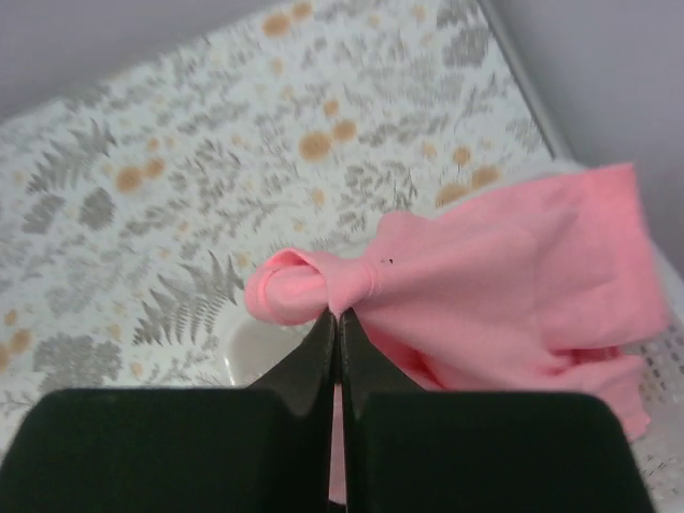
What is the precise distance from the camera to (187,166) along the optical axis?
552mm

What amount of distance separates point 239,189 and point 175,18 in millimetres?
286

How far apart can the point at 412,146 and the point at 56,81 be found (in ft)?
1.82

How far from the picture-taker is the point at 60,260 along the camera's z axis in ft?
1.83

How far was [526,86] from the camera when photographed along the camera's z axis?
1.579 feet

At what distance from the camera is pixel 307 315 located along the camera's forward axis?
153mm

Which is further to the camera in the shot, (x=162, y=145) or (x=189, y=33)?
(x=189, y=33)

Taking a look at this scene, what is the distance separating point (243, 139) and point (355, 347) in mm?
490

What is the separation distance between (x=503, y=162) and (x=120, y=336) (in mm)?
490

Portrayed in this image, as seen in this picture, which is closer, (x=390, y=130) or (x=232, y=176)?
(x=390, y=130)

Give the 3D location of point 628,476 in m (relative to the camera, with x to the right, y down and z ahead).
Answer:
(0.020, 0.016, 0.029)

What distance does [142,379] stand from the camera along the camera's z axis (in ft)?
1.60

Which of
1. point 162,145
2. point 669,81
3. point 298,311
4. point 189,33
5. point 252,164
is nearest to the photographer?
point 298,311

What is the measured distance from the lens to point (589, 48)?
389 millimetres

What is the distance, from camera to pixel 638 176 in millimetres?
378

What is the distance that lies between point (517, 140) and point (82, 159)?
578mm

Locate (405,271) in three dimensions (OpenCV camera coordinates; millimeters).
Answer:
(24, 6, 161)

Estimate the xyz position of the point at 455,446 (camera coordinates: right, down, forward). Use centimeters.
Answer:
(0.8, 1.4, 3.1)

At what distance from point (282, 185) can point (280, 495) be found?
1.603 ft

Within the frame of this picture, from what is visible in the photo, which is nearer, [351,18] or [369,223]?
[369,223]

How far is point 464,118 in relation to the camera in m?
0.48

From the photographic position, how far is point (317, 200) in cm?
49.7

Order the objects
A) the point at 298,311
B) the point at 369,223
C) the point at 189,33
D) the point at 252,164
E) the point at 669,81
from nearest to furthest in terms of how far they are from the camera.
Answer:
the point at 298,311 < the point at 669,81 < the point at 369,223 < the point at 252,164 < the point at 189,33
